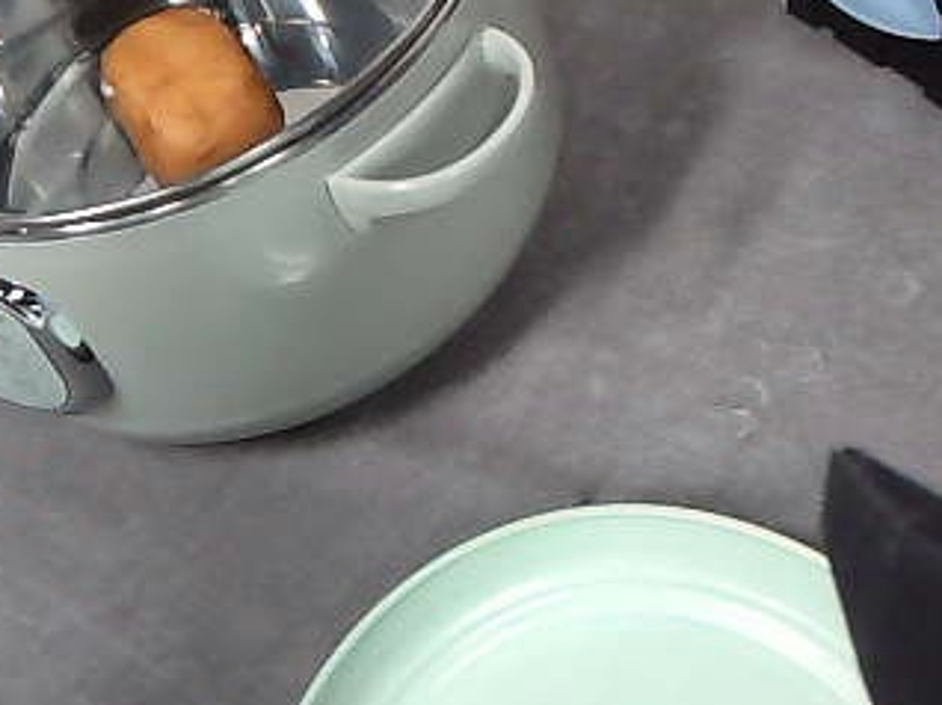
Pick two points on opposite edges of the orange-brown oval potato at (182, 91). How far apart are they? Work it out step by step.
Actual span ≈ 5.0 cm
Edge pixels: (125, 127), (243, 54)
Span in the image = sqrt((243 - 125)^2 + (127 - 54)^2) = 139 px
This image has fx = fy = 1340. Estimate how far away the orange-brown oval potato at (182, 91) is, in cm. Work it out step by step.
Depth = focal length * actual span / span in the image = 1340 * 5.0 / 139 = 48.2 cm
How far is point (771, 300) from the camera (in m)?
0.456
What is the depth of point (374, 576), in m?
0.431
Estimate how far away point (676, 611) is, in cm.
38.4
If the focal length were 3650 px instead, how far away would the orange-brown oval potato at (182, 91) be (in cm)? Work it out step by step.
Depth = focal length * actual span / span in the image = 3650 * 5.0 / 139 = 131.3 cm
